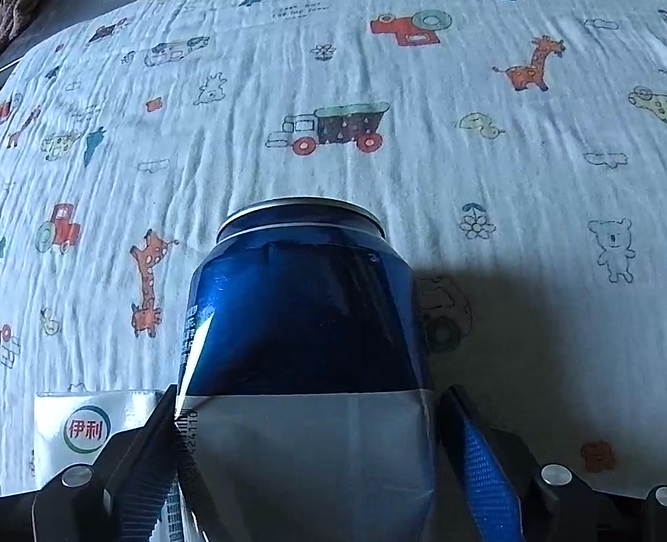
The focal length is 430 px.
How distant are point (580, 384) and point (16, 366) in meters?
0.269

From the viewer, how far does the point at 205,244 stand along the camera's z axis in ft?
0.588

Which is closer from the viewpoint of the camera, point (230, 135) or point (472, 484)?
point (472, 484)

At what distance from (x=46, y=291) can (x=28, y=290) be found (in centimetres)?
1.9

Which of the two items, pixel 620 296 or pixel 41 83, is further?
pixel 41 83

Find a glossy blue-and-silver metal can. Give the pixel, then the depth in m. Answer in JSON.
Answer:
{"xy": [306, 422], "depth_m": 0.088}

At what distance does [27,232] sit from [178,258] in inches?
5.33

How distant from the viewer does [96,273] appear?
191mm

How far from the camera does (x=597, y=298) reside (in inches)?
5.19

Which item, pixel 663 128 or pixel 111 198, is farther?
pixel 111 198

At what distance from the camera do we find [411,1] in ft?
0.693

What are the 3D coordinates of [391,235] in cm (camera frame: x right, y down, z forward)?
(2.2, -1.3, 16.0)

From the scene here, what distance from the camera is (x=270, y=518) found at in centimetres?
8.1

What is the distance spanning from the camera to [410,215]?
16.1 centimetres

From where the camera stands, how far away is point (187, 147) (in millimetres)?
205

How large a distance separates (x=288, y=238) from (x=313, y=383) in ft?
0.114

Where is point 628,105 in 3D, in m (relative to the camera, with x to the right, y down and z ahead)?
(0.140, -0.079, 0.155)

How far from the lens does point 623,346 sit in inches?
4.86
